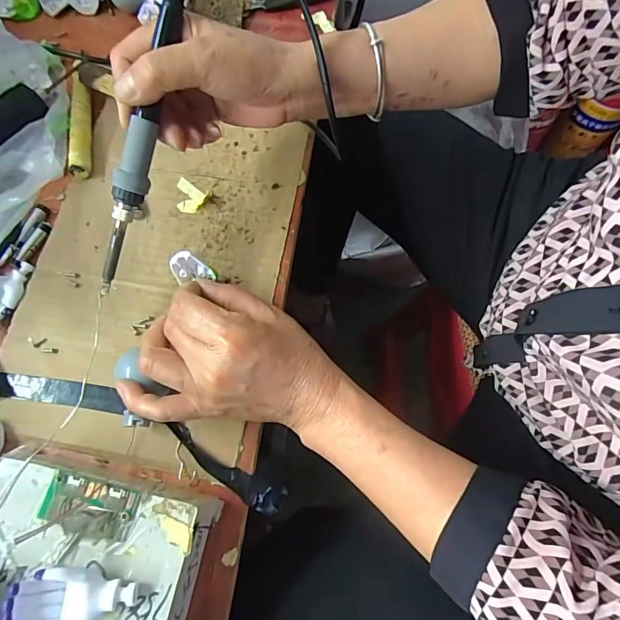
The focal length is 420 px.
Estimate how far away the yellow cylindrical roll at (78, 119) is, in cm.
37.1
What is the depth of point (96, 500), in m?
0.232
